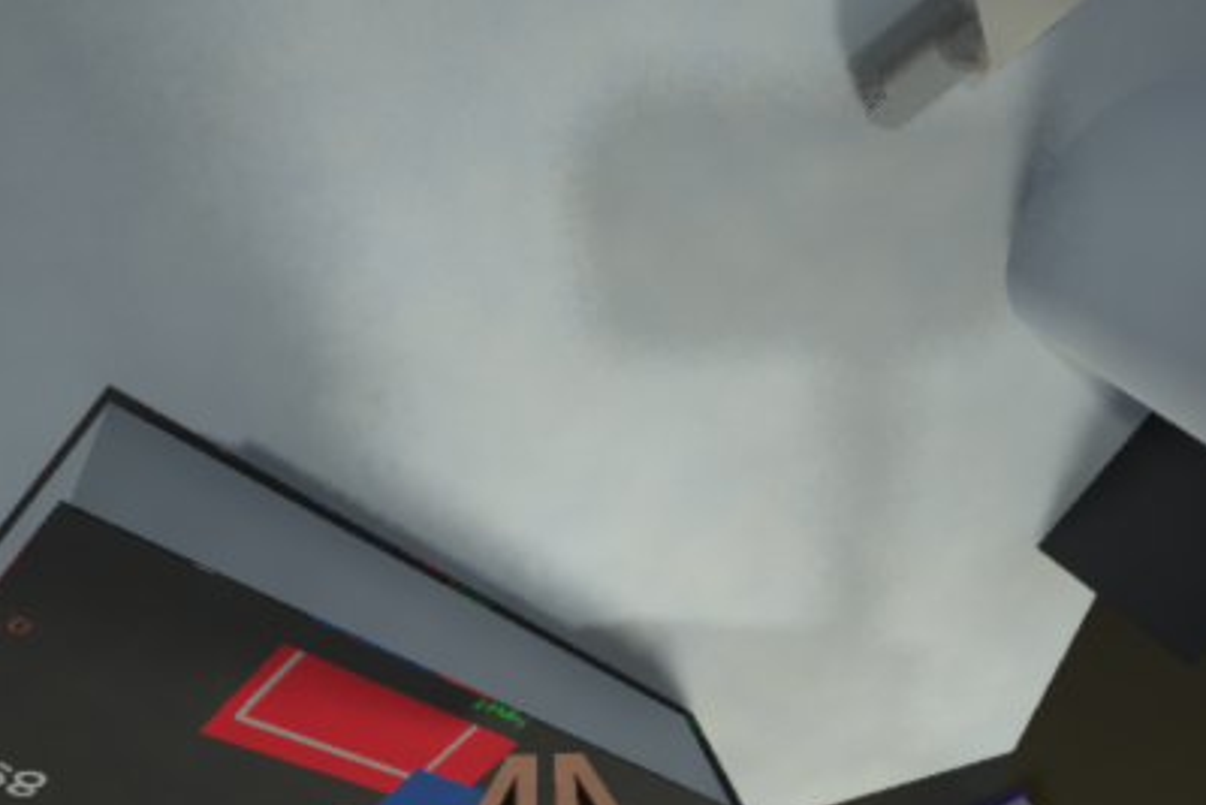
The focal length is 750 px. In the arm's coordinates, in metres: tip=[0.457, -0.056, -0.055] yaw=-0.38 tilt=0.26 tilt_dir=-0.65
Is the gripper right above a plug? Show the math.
Plug: pixel (987, 4)
Going straight down, the gripper lands at: (526, 725)
Error right in the picture ~ 0.077 m
Error up in the picture ~ 0.106 m
Picture right, in the arm's axes = (cos(yaw), sin(yaw)) = (cos(-0.38), sin(-0.38)) = (0.929, -0.371)
Picture up, in the arm's axes = (-sin(yaw), cos(yaw)) = (0.371, 0.929)
Move = error right * picture right + error up * picture up = 0.077 * (0.929, -0.371) + 0.106 * (0.371, 0.929) = (0.111, 0.070) m
Target = tip + move = (0.457, -0.056) + (0.111, 0.070) = (0.568, 0.014) m
Distance to move = sqrt(0.111**2 + 0.070**2) = 0.131 m
Lined up (within 0.02 m)? 0.131 >= 0.02, so no
